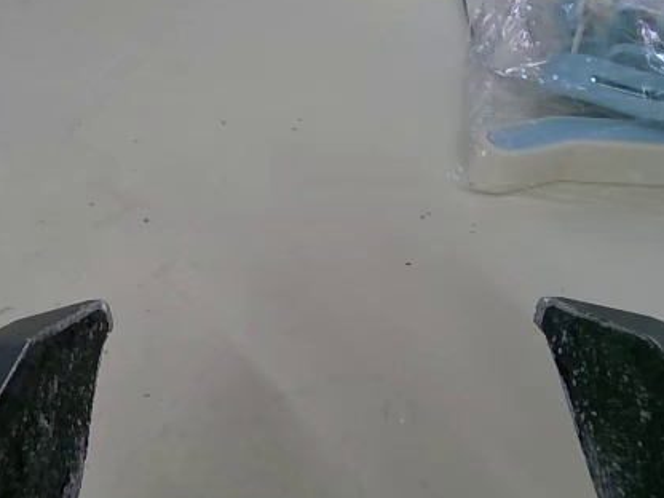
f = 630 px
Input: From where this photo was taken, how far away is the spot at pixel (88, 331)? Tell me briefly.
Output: The camera is 9.0 cm from the spot at pixel (88, 331).
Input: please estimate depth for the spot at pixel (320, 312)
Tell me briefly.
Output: I'd estimate 15.8 cm.
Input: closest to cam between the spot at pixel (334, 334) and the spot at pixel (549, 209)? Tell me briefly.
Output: The spot at pixel (334, 334) is closest.
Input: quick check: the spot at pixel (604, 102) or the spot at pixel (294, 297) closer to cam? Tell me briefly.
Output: the spot at pixel (294, 297)
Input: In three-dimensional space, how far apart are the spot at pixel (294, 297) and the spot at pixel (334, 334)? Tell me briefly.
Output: My estimate is 1.5 cm.
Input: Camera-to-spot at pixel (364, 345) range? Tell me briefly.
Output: Depth: 15.2 cm.
